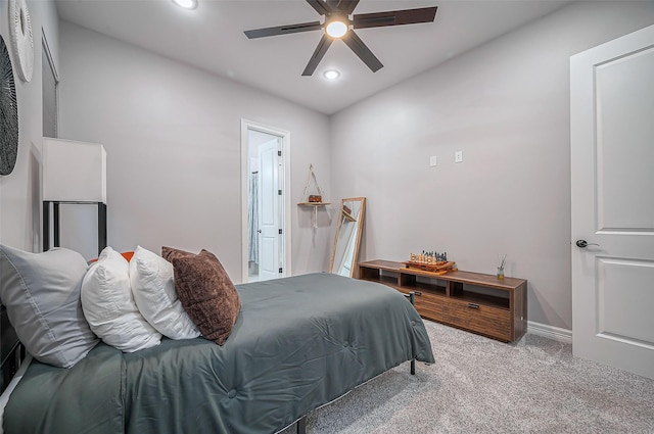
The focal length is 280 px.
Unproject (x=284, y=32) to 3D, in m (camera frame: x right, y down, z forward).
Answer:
(-0.32, -1.41, 2.12)

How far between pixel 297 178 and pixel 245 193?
97cm

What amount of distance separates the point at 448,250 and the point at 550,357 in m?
1.33

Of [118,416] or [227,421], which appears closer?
[118,416]

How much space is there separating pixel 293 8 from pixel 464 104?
2.03 meters

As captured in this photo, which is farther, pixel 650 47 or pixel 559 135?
pixel 559 135

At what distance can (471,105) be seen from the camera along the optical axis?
3.05 metres

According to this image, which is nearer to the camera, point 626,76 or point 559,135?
point 626,76

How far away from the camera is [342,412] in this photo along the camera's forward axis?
162cm

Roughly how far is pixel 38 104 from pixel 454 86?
3.65 m

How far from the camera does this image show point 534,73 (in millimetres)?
2621

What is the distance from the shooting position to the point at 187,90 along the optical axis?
3.24m

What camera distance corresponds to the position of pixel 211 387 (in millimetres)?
1132

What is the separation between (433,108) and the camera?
11.1 ft

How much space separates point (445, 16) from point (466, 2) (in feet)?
0.64

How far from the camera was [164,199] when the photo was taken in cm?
304

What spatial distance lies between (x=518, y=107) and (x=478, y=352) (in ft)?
7.62

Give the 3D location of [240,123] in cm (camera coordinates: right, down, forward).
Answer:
(-114, -124, 366)

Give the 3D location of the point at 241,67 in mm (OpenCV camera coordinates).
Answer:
(-1019, -1783, 3318)

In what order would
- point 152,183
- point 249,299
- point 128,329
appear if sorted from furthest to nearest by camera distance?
point 152,183
point 249,299
point 128,329

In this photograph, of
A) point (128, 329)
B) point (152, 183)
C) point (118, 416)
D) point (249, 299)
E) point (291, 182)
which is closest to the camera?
point (118, 416)

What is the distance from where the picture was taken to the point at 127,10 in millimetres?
2408

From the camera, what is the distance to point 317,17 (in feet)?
8.32
